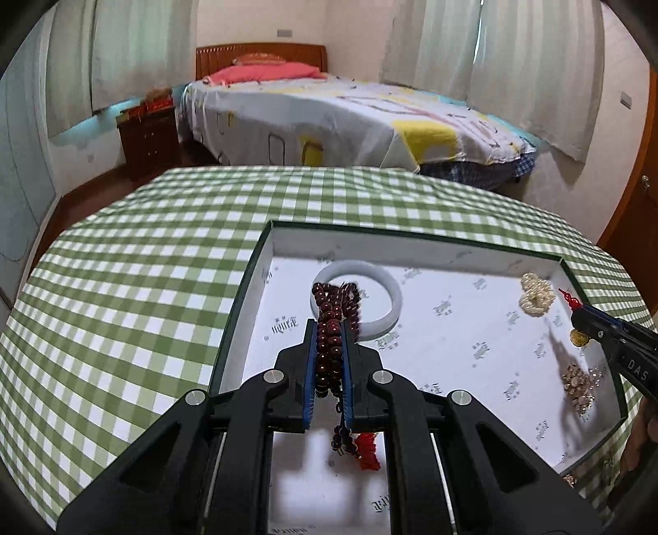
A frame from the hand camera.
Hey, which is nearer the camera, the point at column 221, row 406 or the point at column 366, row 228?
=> The point at column 221, row 406
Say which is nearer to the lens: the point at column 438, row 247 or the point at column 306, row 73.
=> The point at column 438, row 247
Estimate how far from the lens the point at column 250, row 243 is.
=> 23.0 cm
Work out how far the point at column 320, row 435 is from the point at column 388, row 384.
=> 7.9 cm
